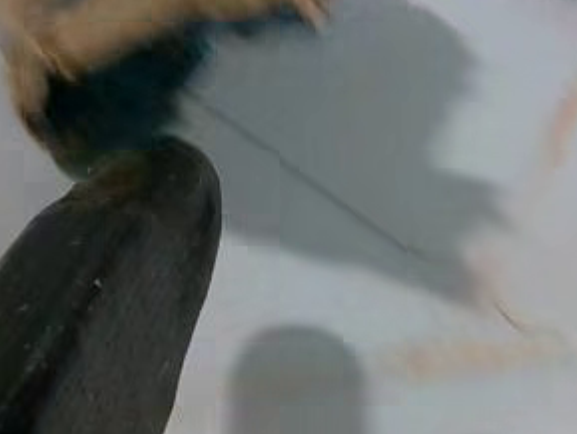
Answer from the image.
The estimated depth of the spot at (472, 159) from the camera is one hundred sixty-six millimetres.
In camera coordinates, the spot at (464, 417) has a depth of one hundred twenty-nine millimetres.
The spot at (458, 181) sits one hundred sixty-one millimetres from the camera.
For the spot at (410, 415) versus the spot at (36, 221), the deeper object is the spot at (410, 415).
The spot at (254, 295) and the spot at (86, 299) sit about seventy-one millimetres from each other.
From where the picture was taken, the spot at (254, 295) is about one hundred forty millimetres away.
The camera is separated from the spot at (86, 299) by sixty-nine millimetres.
